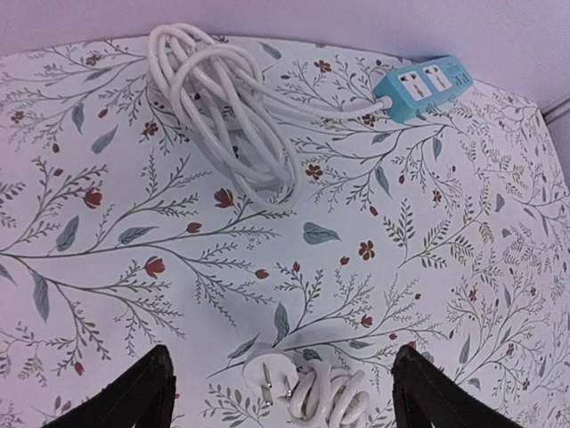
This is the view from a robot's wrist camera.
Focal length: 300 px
If the arm must approach the plug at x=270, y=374 from the side without crossing over the teal power strip in the image, should it come from the left or right?
left
In the camera image, is it false that the teal power strip isn't on the plug's right?
yes
If the camera were focused on the plug, would switching to the teal power strip mean focusing nearer?
no
Suppose a person claims the plug is farther from the lens than the teal power strip. Is that person right or wrong?
wrong
